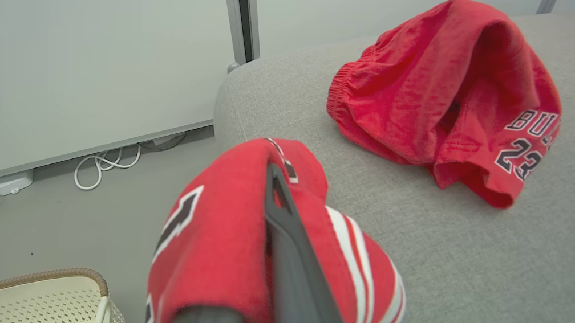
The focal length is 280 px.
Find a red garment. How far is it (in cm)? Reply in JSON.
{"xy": [444, 99], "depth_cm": 18.6}
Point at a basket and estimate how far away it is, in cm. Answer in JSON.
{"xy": [41, 318], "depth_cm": 46.0}
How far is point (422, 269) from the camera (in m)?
0.186
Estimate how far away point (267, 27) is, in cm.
73.3
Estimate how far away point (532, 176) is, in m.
0.225
